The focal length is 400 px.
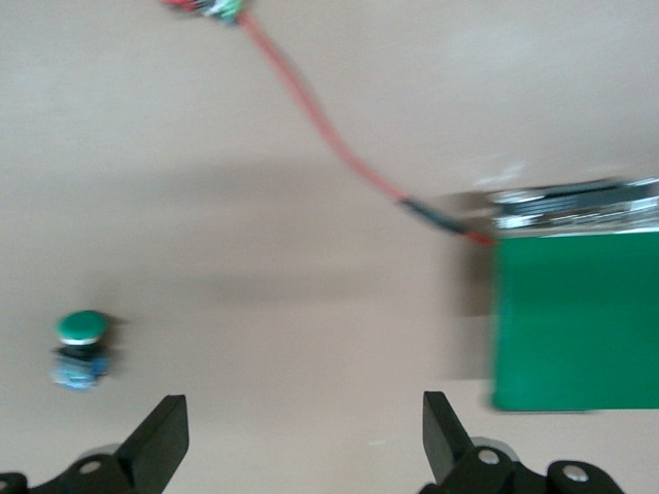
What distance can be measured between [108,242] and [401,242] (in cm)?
27.3

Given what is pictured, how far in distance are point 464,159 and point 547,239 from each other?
93 mm

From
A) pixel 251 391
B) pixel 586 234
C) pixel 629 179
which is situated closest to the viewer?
pixel 586 234

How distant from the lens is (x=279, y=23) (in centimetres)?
30.0

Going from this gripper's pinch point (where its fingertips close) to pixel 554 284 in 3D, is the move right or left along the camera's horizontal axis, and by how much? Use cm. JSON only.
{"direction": "right", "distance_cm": 16.9}

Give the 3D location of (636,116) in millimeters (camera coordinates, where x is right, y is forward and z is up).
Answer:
(233, 303, 103)

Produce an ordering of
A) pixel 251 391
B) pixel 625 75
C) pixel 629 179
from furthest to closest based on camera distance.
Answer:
pixel 251 391 → pixel 629 179 → pixel 625 75

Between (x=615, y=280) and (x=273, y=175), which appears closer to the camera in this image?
(x=615, y=280)

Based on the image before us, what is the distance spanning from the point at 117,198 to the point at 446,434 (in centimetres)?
34.7

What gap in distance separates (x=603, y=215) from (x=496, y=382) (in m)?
0.15

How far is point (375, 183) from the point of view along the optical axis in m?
0.34

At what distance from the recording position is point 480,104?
1.013 ft

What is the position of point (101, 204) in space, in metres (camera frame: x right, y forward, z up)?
(-0.211, 0.362, 0.043)

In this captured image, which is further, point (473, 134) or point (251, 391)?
point (251, 391)

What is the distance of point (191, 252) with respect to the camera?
371 mm

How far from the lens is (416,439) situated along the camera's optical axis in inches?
16.78

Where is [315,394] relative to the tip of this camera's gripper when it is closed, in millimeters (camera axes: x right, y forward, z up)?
(-7, 251, -87)

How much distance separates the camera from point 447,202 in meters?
0.34

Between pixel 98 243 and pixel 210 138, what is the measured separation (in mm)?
154

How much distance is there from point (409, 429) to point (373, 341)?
0.379ft

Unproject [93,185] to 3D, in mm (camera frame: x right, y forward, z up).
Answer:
(-215, 356, 59)

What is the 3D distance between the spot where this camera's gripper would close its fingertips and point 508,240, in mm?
188

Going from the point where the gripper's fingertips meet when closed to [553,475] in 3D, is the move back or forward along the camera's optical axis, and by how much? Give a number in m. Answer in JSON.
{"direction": "back", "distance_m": 0.067}

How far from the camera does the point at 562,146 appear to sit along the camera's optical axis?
31.4 centimetres

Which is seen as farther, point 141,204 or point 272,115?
point 141,204

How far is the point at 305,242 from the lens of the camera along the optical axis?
14.13 inches

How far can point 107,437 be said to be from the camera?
0.46m
